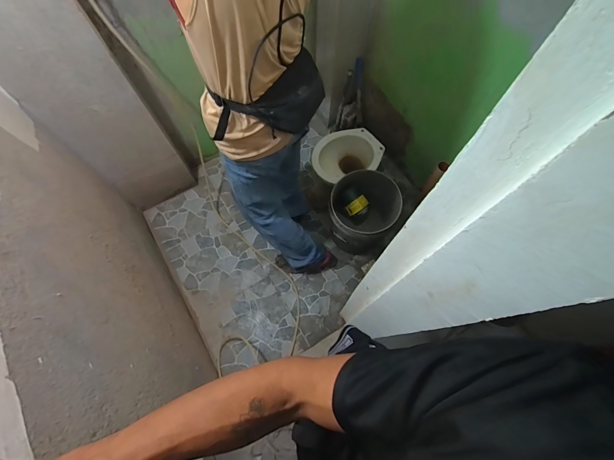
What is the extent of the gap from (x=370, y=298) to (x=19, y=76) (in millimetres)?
1204

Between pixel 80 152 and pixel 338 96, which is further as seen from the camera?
pixel 338 96

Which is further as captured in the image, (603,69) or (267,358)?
(267,358)

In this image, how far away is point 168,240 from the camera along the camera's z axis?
60.05 inches

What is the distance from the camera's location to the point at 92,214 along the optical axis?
99.0 cm

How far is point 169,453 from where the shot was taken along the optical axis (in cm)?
30.9

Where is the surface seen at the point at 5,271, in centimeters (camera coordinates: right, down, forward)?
(-55.4, 7.6, 53.9)

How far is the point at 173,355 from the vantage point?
0.992m

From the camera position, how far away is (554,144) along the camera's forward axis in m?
0.199

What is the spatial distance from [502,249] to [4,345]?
2.298 ft

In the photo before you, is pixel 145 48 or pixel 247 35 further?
pixel 145 48

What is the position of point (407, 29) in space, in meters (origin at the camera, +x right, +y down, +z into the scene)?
(0.415, -0.830, 1.210)

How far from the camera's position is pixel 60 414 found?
0.486m

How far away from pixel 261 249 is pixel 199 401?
1.212 meters

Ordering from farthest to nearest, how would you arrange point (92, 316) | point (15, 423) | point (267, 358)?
point (267, 358) > point (92, 316) > point (15, 423)

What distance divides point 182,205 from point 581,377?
1.671 metres

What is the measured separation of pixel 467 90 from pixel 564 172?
1.093 metres

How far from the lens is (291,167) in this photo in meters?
1.270

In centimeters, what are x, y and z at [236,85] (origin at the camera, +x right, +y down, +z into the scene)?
(-15.3, -31.3, 63.7)

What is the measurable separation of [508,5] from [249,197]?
961 millimetres

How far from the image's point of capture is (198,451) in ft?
1.047

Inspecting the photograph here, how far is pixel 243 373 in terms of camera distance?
0.347m

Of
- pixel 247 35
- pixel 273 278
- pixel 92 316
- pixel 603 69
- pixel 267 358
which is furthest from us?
pixel 273 278
